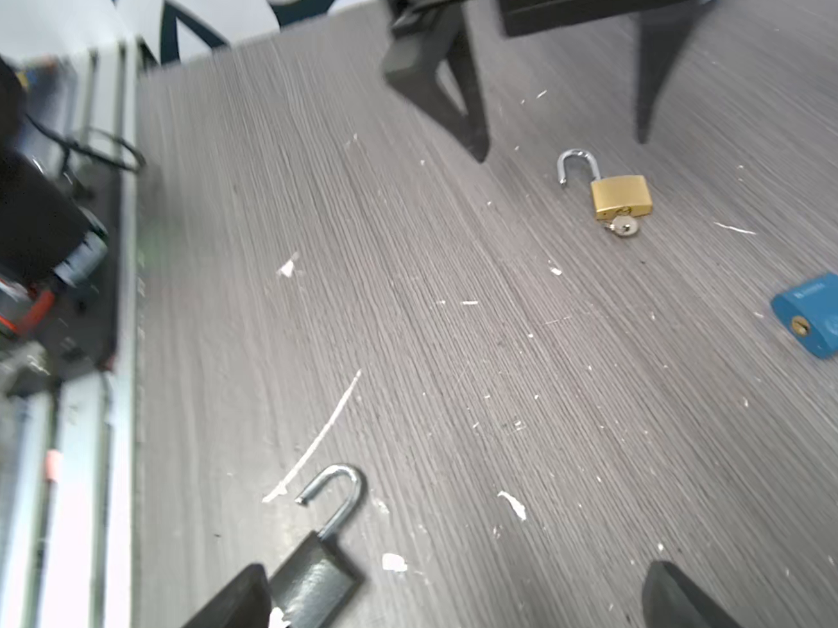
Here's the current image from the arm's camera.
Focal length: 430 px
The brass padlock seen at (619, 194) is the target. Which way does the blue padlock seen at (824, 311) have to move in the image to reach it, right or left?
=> Left
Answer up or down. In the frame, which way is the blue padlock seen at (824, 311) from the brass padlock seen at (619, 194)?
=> Down
